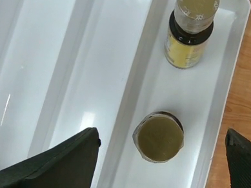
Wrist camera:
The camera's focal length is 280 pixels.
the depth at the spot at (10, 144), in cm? ~34.4 cm.
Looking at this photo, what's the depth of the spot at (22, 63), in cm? ~35.0 cm.
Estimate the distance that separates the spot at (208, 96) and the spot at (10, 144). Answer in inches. ~9.3 in.
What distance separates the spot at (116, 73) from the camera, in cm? ~33.3 cm.
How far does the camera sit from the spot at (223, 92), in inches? ~11.3 in.
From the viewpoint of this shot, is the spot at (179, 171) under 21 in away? Yes.
